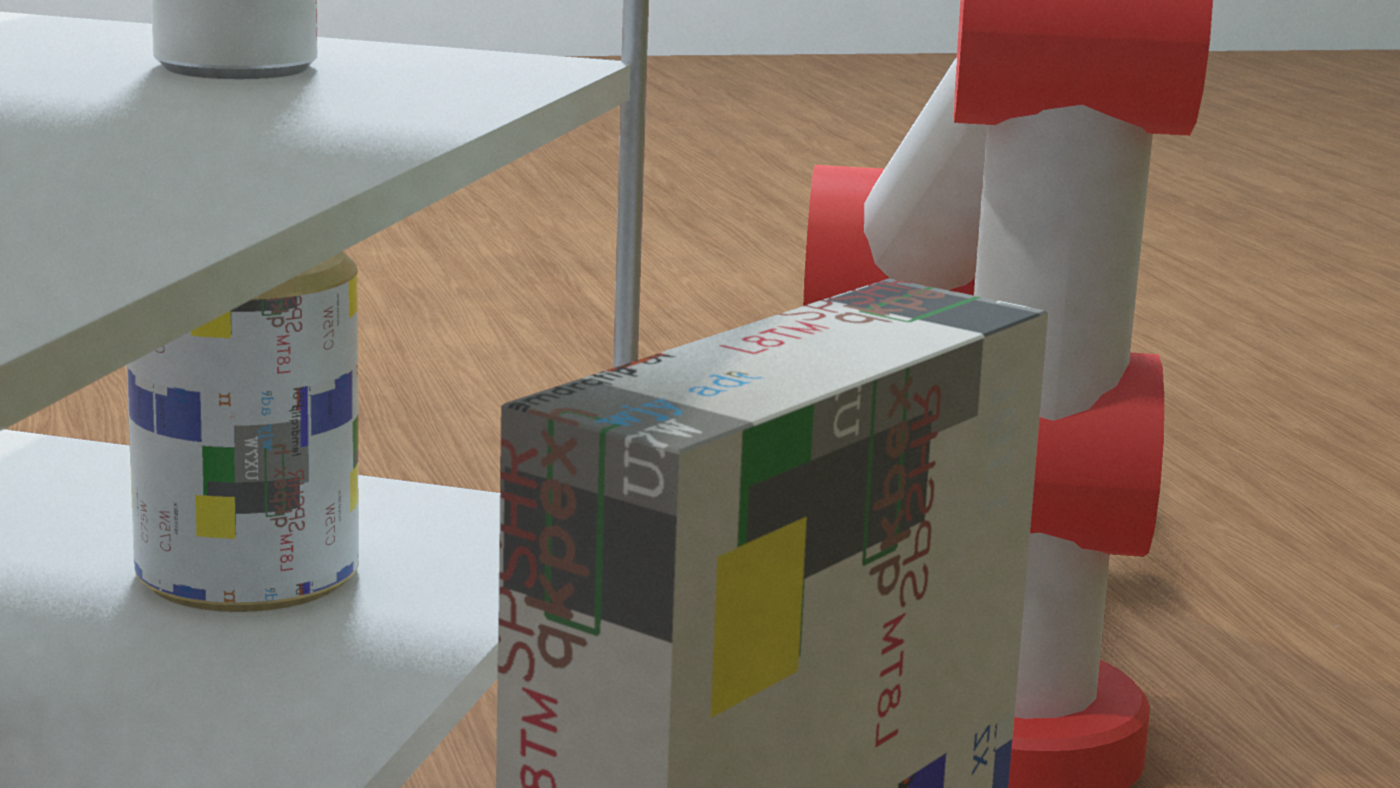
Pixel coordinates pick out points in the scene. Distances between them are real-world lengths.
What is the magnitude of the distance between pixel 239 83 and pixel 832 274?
434 mm

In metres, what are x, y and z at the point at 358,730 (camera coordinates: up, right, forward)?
(-0.097, -0.098, 0.664)

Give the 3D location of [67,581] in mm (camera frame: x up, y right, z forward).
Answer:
(-62, -209, 764)

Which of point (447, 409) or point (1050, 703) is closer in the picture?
point (1050, 703)

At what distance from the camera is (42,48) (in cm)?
78.4

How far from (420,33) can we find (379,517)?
7.334ft

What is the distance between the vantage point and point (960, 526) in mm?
652

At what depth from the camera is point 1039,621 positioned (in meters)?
1.016

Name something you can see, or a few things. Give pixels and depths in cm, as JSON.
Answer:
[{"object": "can", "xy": [251, 450], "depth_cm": 72.5}]

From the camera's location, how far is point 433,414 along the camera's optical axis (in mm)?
1540

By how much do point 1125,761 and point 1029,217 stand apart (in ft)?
0.828

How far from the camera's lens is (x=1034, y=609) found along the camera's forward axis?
1014 millimetres

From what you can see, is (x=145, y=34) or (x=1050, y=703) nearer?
(x=145, y=34)

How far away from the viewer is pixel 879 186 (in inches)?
43.05

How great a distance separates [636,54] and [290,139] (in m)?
0.184

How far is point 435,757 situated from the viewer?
1.048 m

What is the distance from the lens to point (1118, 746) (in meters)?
1.021

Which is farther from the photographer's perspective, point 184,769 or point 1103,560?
point 1103,560
